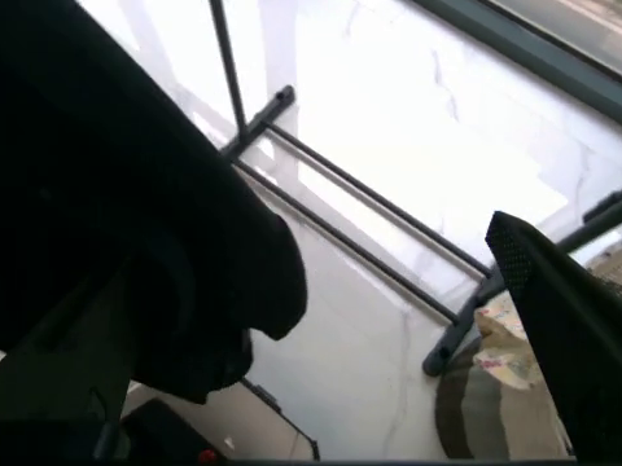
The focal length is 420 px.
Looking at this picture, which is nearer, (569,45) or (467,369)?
(467,369)

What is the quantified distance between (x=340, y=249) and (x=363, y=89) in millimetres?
446

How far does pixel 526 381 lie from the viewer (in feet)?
1.52

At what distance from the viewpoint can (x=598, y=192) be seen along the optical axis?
1027mm

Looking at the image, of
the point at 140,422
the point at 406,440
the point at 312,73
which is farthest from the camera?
the point at 312,73

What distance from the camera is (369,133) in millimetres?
1091

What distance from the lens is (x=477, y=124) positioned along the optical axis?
1.09 metres

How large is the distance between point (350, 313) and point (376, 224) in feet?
0.73

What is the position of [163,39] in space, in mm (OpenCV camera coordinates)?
(-424, -558, 1186)

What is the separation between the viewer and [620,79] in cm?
107.2

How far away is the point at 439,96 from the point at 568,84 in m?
0.33

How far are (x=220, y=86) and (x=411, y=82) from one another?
51.5 cm

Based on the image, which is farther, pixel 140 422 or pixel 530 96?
pixel 530 96

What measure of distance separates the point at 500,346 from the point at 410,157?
2.120 feet

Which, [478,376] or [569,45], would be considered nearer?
[478,376]

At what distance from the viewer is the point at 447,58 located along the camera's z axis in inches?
45.32

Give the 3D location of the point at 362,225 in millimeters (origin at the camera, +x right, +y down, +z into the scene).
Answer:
(122, -17, 1021)

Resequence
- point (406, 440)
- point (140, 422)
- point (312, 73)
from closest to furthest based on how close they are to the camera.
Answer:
point (140, 422) → point (406, 440) → point (312, 73)

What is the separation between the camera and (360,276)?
98.6cm

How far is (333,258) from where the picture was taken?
3.278ft

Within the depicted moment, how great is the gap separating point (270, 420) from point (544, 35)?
3.824 feet

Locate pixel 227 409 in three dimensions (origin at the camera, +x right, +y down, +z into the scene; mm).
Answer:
(-138, 291, 682)

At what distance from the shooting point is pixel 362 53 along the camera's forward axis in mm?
1163
